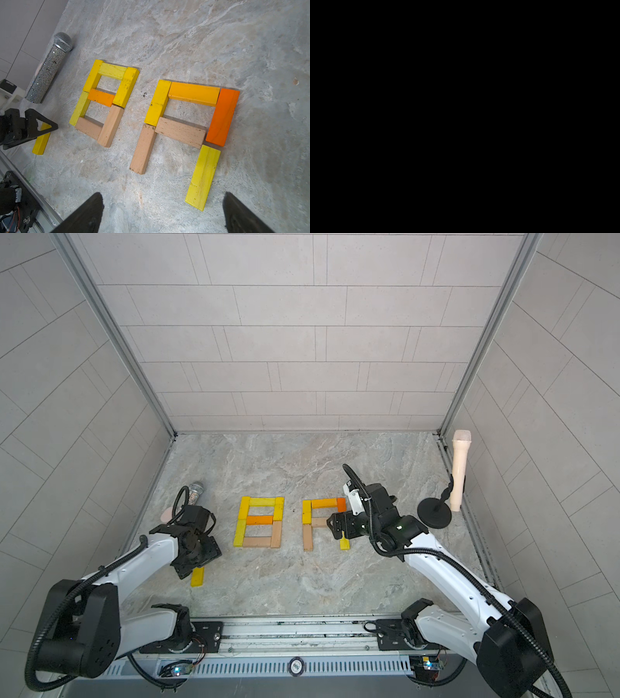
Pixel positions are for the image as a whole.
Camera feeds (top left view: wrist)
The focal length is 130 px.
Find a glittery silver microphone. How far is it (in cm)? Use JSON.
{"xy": [48, 68], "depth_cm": 42.9}
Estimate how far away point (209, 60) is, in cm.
26.6
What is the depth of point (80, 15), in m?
0.490
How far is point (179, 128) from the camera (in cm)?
23.9
